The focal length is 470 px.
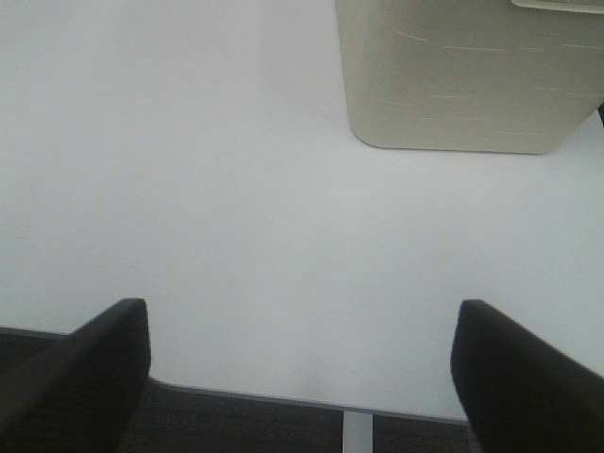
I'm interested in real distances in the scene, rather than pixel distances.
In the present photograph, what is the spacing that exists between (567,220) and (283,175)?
257 mm

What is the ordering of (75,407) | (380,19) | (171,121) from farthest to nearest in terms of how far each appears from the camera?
(171,121) > (380,19) > (75,407)

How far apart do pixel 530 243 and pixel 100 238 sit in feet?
1.183

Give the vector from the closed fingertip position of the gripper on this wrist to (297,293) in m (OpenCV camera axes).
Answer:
(-0.004, 0.034, 0.250)

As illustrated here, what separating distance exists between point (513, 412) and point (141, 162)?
0.392 metres

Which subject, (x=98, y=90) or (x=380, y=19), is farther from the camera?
(x=98, y=90)

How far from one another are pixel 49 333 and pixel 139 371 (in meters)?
0.270

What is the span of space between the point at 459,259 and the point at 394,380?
0.391 ft

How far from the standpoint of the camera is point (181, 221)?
0.400 m

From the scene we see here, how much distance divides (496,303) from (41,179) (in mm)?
395

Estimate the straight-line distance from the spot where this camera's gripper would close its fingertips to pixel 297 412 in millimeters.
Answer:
237

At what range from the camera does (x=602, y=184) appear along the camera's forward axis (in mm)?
448

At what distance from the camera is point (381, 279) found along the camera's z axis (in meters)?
0.381

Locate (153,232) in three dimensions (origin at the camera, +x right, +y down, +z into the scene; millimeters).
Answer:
(-123, 18, 393)

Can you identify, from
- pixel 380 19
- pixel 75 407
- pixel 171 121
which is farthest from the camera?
pixel 171 121

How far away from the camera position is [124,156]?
0.430 metres

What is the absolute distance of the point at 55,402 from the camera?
7.6 cm

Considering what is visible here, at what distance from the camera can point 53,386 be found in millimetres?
77

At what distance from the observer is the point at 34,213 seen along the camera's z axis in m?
0.395

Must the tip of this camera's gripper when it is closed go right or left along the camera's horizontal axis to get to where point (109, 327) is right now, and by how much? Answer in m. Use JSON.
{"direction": "left", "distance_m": 0.040}

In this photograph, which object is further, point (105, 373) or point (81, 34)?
point (81, 34)

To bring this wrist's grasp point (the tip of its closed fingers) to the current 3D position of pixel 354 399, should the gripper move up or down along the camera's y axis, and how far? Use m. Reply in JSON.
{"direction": "down", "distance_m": 0.100}

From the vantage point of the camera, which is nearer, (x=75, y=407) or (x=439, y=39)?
(x=75, y=407)

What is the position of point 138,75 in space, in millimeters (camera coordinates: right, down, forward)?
(-168, -138, 487)

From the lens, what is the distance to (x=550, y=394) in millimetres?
80

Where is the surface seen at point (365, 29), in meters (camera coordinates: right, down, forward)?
(0.047, -0.135, 0.353)

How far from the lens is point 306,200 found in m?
0.420
